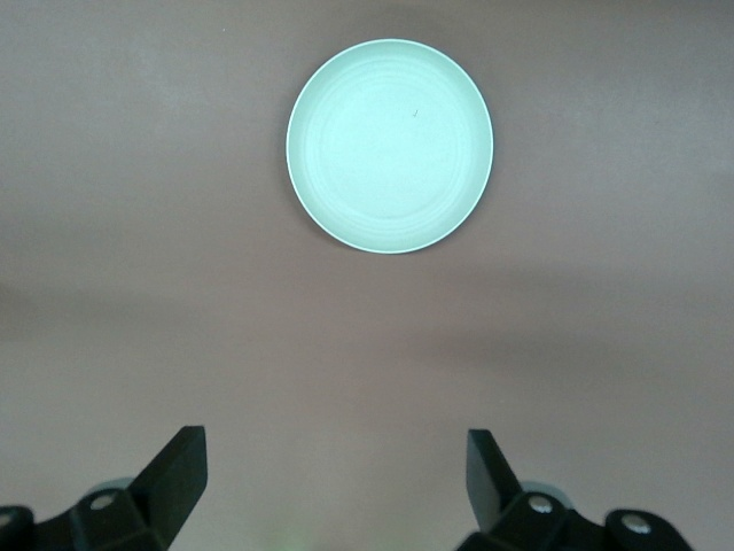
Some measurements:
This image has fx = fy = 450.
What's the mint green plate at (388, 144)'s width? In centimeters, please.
about 22.6 centimeters
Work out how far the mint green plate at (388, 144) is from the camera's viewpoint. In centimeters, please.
about 50.2 centimeters
